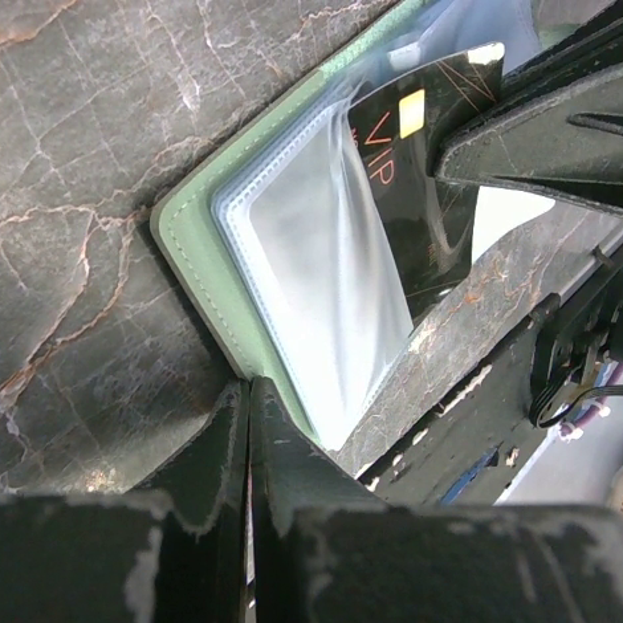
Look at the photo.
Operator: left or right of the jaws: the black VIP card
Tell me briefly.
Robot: Right, that's it.
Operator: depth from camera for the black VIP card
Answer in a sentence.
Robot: Its depth is about 0.15 m.
